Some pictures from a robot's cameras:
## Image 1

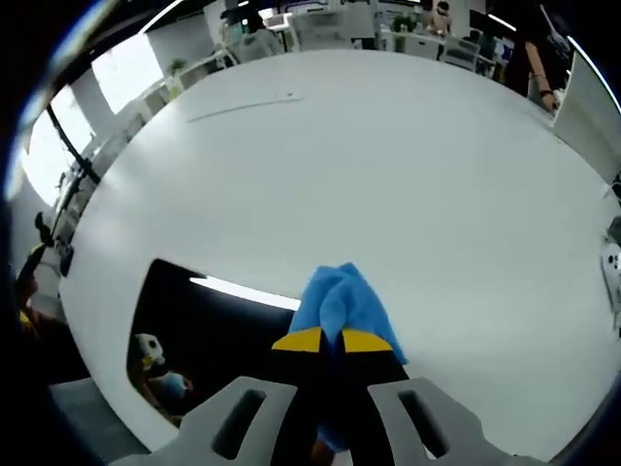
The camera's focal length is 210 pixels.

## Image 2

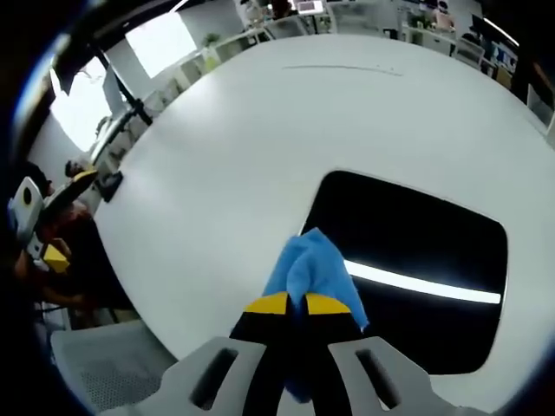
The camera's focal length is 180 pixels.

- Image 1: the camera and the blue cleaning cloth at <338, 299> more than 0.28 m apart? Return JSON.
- {"result": false}
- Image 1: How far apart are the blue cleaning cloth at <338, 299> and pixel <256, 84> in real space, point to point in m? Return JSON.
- {"result_m": 0.556}
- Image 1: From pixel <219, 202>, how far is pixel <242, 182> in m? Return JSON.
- {"result_m": 0.035}
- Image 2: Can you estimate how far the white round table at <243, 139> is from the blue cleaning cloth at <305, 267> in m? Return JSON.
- {"result_m": 0.207}
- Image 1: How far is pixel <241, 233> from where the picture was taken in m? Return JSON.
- {"result_m": 0.182}
